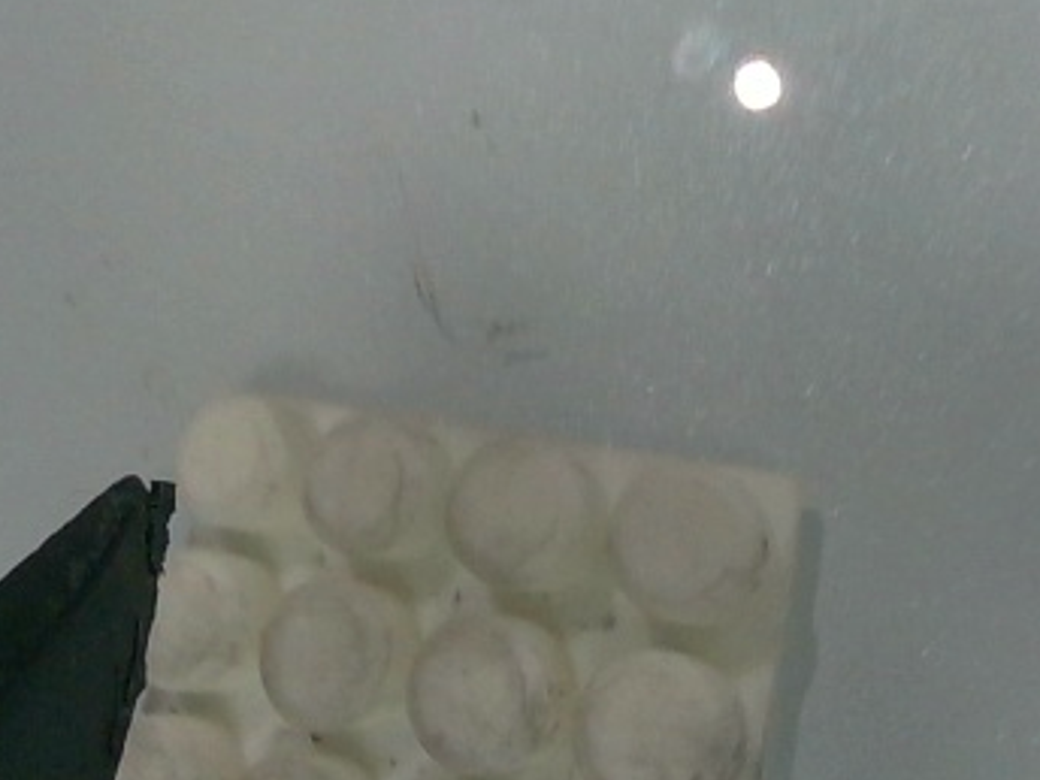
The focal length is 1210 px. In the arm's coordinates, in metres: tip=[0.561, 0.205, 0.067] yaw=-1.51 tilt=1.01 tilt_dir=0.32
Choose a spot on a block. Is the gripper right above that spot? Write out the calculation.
Block: at (461, 690)
Where the gripper would land: (831, 644)
Gap right in the image ≈ -0.058 m
Gap up in the image ≈ -0.009 m
Image right, in the arm's axes = (cos(yaw), sin(yaw)) = (cos(-1.51), sin(-1.51)) = (0.061, -0.998)
Image up, in the arm's axes = (-sin(yaw), cos(yaw)) = (0.998, 0.061)
Move = gap right * image right + gap up * image up = -0.058 * (0.061, -0.998) + (-0.009) * (0.998, 0.061) = (-0.013, 0.057) m
Goal = tip + move = (0.561, 0.205) + (-0.013, 0.057) = (0.548, 0.262) m
Distance to move = sqrt((-0.013)^2 + 0.057^2) = 0.058 m
Lined up (within 0.02 m)? 0.058 >= 0.02, so no
